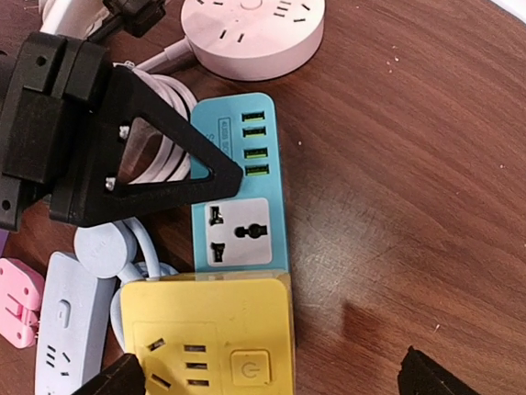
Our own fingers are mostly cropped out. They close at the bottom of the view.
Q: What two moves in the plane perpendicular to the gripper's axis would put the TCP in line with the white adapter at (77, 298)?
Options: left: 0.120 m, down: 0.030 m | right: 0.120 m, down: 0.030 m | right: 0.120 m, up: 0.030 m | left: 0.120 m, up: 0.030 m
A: left: 0.120 m, down: 0.030 m
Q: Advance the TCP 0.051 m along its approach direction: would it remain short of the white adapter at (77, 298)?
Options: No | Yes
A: Yes
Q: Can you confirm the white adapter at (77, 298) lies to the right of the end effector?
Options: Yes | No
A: No
